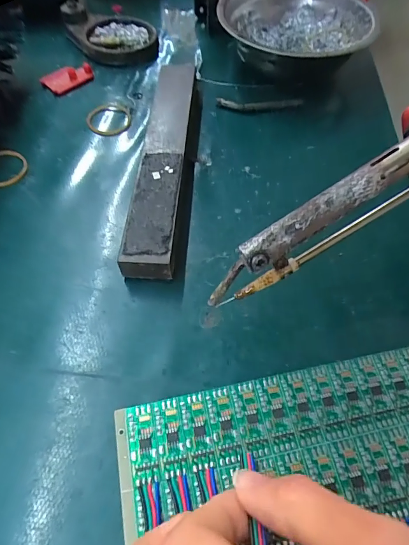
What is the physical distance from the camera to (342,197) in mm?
145

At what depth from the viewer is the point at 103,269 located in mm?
209

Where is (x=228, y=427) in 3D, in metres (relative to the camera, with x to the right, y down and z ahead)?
(0.011, 0.069, 0.163)

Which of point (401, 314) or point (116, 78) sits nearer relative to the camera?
point (401, 314)

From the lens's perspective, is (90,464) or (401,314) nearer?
(90,464)

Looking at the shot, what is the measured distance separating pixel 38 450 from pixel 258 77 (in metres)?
0.30

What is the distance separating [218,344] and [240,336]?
0.01m

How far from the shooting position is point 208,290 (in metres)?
0.20

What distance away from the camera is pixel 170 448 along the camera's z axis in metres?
0.16

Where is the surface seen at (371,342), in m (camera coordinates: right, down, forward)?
(0.087, 0.037, 0.190)

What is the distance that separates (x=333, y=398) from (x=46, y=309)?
0.503 feet

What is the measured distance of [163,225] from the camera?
0.661 feet

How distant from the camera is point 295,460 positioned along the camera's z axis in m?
0.16

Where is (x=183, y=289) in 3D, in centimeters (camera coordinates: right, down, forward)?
(-1.2, 0.9, 20.5)

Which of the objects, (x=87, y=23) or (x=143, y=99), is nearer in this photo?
(x=143, y=99)

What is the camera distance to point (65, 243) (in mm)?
222

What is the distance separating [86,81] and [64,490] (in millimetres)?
307

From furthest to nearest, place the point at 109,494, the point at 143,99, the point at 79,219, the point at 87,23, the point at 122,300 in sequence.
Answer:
the point at 87,23
the point at 143,99
the point at 79,219
the point at 122,300
the point at 109,494

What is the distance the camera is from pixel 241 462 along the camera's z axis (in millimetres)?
156

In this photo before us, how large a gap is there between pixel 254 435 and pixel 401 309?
11.0cm

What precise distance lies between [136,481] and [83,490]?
0.02m

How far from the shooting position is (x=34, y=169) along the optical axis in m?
0.25

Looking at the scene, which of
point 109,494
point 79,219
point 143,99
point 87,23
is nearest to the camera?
point 109,494
